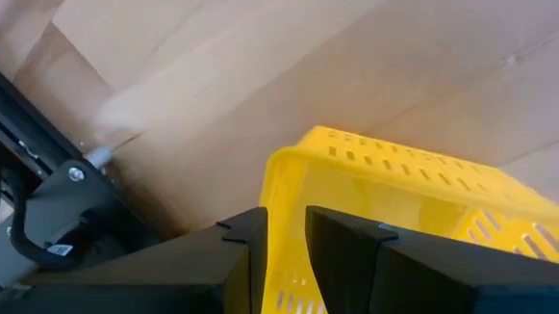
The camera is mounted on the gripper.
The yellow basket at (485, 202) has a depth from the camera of 11 centimeters.
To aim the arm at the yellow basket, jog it 7 centimeters right and 1 centimeter up.
